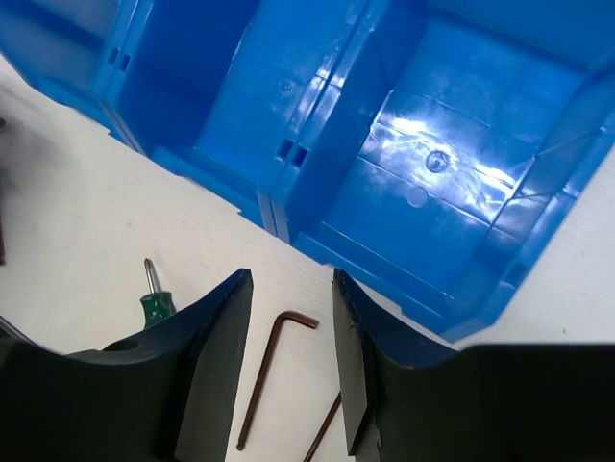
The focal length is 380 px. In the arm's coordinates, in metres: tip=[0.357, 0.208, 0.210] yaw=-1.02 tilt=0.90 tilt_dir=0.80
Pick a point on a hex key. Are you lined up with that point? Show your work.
Hex key: pixel (295, 317)
Spot straight below the gripper: (363, 251)
Gap right in the image ≈ -0.067 m
Gap up in the image ≈ -0.065 m
Image right, in the arm's axes = (cos(yaw), sin(yaw)) = (cos(-1.02), sin(-1.02)) = (0.523, -0.852)
Image up, in the arm's axes = (-sin(yaw), cos(yaw)) = (0.852, 0.523)
Move = gap right · image right + gap up · image up = -0.067 · (0.523, -0.852) + (-0.065) · (0.852, 0.523) = (-0.090, 0.023) m
Goal = tip + move = (0.357, 0.208) + (-0.090, 0.023) = (0.267, 0.231) m
Distance to move = √((-0.090)² + 0.023²) = 0.093 m
Lined up (within 0.02 m)? 0.093 ≥ 0.02, so no
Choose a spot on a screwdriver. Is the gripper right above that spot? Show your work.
Screwdriver: pixel (157, 303)
Spot straight below the gripper: (363, 251)
Gap right in the image ≈ -0.211 m
Gap up in the image ≈ -0.058 m
Image right, in the arm's axes = (cos(yaw), sin(yaw)) = (cos(-1.02), sin(-1.02)) = (0.523, -0.852)
Image up, in the arm's axes = (-sin(yaw), cos(yaw)) = (0.852, 0.523)
Move = gap right · image right + gap up · image up = -0.211 · (0.523, -0.852) + (-0.058) · (0.852, 0.523) = (-0.160, 0.149) m
Goal = tip + move = (0.357, 0.208) + (-0.160, 0.149) = (0.197, 0.357) m
Distance to move = √((-0.160)² + 0.149²) = 0.219 m
Lined up (within 0.02 m)? 0.219 ≥ 0.02, so no
